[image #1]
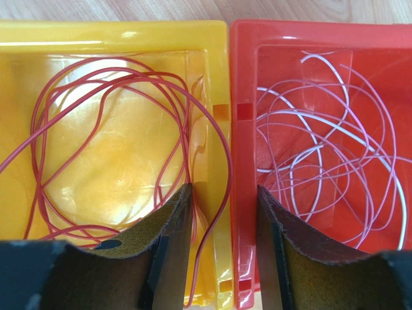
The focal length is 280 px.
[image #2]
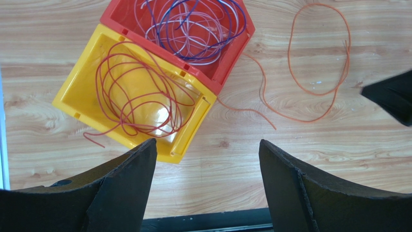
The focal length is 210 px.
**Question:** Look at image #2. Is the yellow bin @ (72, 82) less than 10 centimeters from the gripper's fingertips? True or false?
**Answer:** false

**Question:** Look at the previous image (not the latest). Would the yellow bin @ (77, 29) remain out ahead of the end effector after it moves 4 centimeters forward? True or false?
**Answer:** false

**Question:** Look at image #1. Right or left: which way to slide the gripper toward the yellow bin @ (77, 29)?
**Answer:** left

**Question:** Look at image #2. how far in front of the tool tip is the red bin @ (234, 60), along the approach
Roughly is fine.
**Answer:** 19 centimeters

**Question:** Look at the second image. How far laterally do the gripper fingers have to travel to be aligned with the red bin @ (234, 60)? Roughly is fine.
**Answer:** 4 centimeters right

